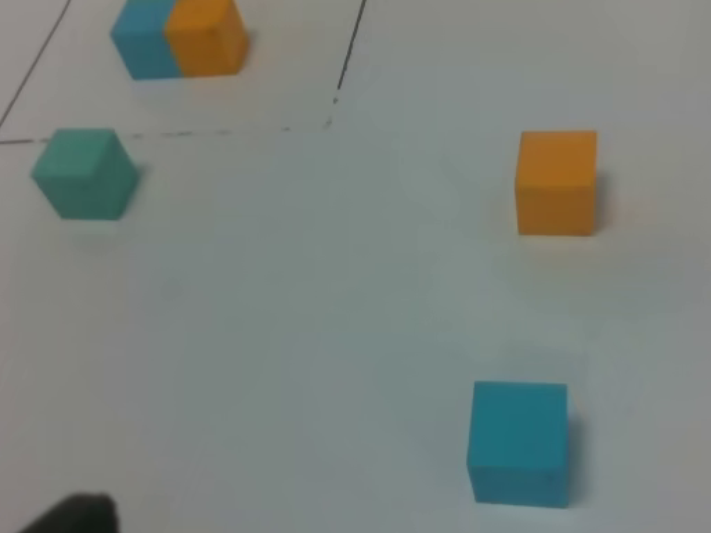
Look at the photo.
- Which word, right or left, makes 'the loose orange cube at <556, 183> is not to the ___ of the gripper' true from the camera's view?
= left
- Is it false that the loose blue cube at <519, 443> sits right of the photo's centre?
= no
- Sliding a ruler held flat across the picture from its top edge downward, which of the loose blue cube at <519, 443> or the loose orange cube at <556, 183> does the ruler reach first?
= the loose orange cube
